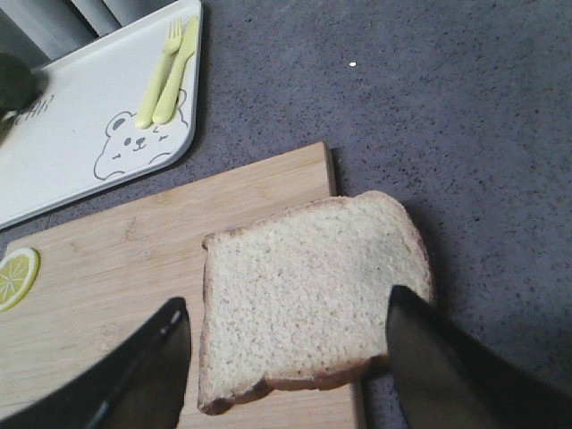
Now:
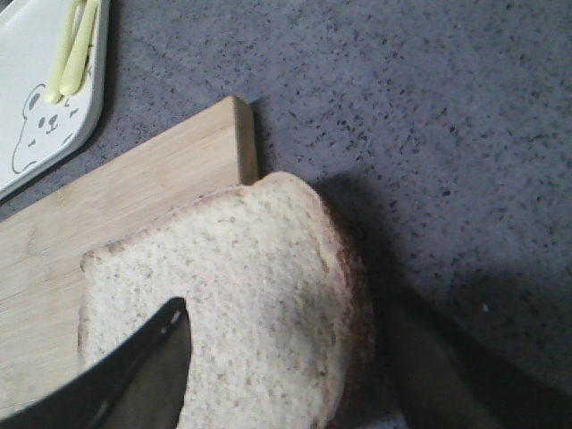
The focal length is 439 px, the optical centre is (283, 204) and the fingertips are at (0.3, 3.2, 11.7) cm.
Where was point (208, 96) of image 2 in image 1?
[292, 140]
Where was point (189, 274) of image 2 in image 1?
[303, 251]
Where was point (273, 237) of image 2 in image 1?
[369, 230]
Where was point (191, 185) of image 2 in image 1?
[288, 198]
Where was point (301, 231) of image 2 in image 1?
[391, 227]
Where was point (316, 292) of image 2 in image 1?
[402, 263]
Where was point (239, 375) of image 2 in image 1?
[347, 312]
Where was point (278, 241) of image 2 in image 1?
[374, 232]
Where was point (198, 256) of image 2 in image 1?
[310, 240]
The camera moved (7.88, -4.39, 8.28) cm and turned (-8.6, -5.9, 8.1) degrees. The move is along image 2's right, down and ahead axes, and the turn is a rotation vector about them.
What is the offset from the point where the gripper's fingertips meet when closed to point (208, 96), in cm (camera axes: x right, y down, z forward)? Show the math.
Same point in image 1: (292, 140)
Lens distortion: small
Corrected for the turn = (292, 140) rotated by (8.6, 5.9, -8.1) degrees = (324, 66)
Parallax in x = 324 - 208 = 116 px
Pixels from centre = 324 - 283 = 41 px
Depth = (focal length * move right - pixels from centre * move ahead) / parallax = (439 * 7.88 - 41 * 8.28) / 116 = (3459.32 - 339.48) / 116 = 3119.84 / 116 = 26.9 cm
Right of the camera = (x - centre x) * depth / focal length = (208 - 283) * 26.9 / 439 = -4.6 cm
Down from the camera = (y - centre y) * depth / focal length = (96 - 204) * 26.9 / 439 = -6.6 cm
From the fingertips = (right, down, depth) - fingertips = (-4.6, -6.6, 26.9) - (0.3, 3.2, 11.7) = (-4.9, -9.8, 15.2) cm
Between the fingers? no
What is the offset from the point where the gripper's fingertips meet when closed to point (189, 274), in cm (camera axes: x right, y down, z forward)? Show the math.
Same point in image 1: (303, 251)
Lens distortion: small
Corrected for the turn = (303, 251) rotated by (8.6, 5.9, -8.1) degrees = (350, 179)
Parallax in x = 350 - 189 = 161 px
Pixels from centre = 350 - 283 = 67 px
Depth = (focal length * move right - pixels from centre * move ahead) / parallax = (439 * 7.88 - 67 * 8.28) / 161 = (3459.32 - 554.76) / 161 = 2904.56 / 161 = 18.0 cm
Right of the camera = (x - centre x) * depth / focal length = (189 - 283) * 18.0 / 439 = -3.9 cm
Down from the camera = (y - centre y) * depth / focal length = (274 - 204) * 18.0 / 439 = 2.9 cm
From the fingertips = (right, down, depth) - fingertips = (-3.9, 2.9, 18.0) - (0.3, 3.2, 11.7) = (-4.2, -0.3, 6.3) cm
Between the fingers? no
